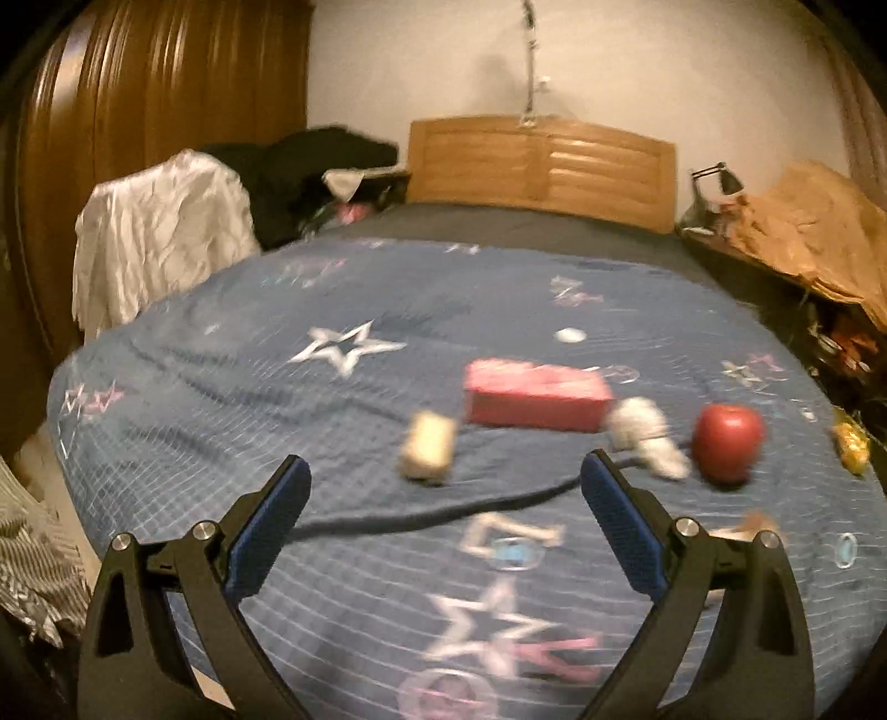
(1) As seen in the photo, which lies farther from the camera: the small beige block or the blue bedspread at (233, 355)?
Solution: the blue bedspread
(2) In this image, is the small beige block narrower than 0.02 m?
Solution: no
(3) What distance separates the red box from the camera?
Solution: ~0.288 m
(4) what's the real distance the blue bedspread to the red box at (535, 396)
Solution: ~0.388 m
